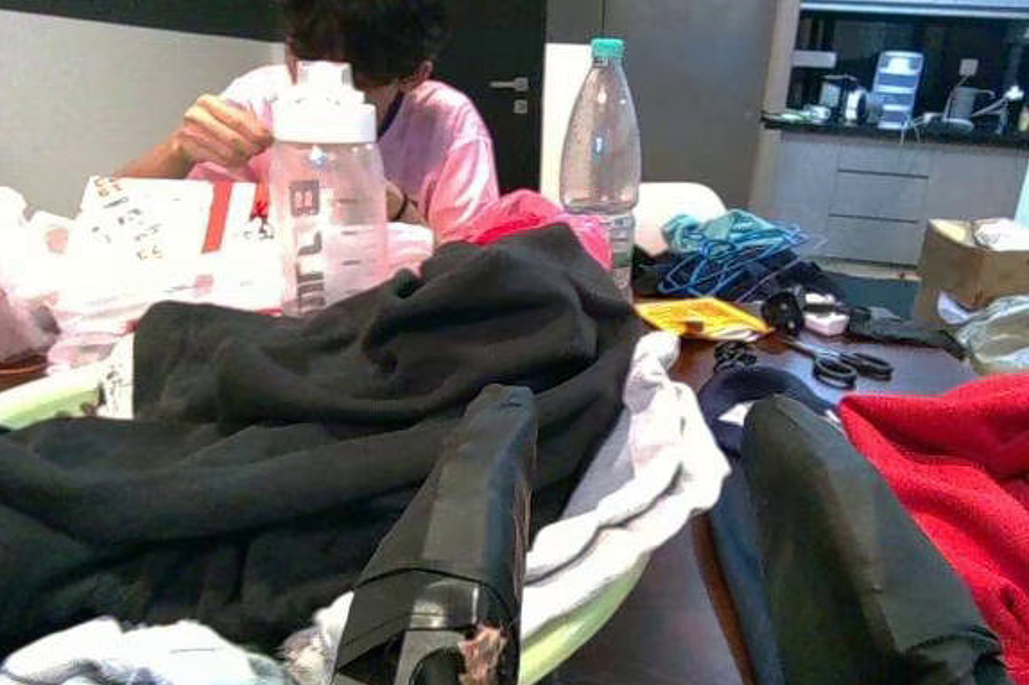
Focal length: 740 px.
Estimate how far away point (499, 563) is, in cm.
7.2
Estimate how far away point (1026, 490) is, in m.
0.398
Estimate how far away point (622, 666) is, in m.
0.315
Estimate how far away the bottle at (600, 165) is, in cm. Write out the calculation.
True size ≈ 7.4 cm
Edges: (561, 162), (640, 169)
Apparent size = sqrt((640 - 561)^2 + (169 - 162)^2) = 79 px
Distance = focal length * true size / apparent size = 740 * 7.4 / 79 = 69.3 cm
